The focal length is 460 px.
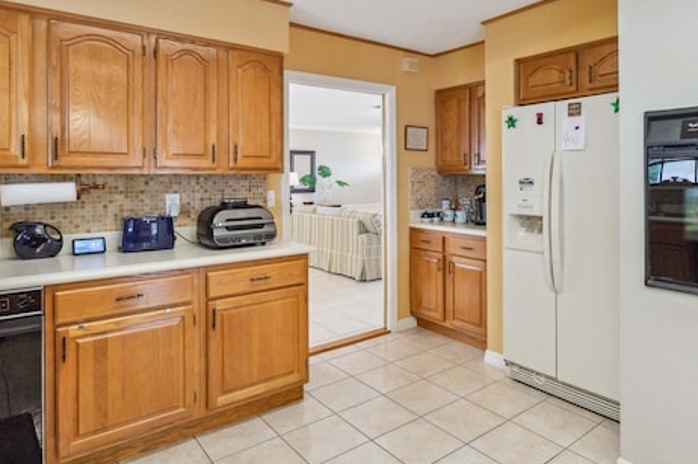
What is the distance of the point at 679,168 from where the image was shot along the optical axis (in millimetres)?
1790

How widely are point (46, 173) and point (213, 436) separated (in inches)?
64.0

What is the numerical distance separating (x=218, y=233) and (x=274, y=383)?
95 cm

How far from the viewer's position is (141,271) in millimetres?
2391

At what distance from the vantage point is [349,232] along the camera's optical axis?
6150 millimetres

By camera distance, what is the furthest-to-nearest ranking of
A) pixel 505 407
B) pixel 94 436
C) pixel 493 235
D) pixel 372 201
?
pixel 372 201 → pixel 493 235 → pixel 505 407 → pixel 94 436

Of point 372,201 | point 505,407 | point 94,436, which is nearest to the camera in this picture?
point 94,436

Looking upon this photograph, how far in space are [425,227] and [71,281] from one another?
2.70 m

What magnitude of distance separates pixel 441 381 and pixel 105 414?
197 cm

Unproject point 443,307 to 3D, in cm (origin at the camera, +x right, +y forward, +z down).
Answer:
(83, 400, 65)

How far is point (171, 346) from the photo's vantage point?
8.32 feet

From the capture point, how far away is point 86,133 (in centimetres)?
252

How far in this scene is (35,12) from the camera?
7.72 feet

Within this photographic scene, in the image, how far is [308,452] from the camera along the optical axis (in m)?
2.45

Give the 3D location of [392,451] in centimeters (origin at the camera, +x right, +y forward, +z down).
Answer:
(23, 242, 111)

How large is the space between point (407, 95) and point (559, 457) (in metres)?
3.05

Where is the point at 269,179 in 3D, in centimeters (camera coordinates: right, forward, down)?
(-56, 341, -39)

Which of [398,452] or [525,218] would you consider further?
[525,218]

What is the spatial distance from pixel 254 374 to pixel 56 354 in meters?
0.98

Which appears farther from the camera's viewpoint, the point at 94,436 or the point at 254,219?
the point at 254,219

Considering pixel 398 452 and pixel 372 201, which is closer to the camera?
pixel 398 452

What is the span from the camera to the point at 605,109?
2454 millimetres

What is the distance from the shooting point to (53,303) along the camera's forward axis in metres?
2.23
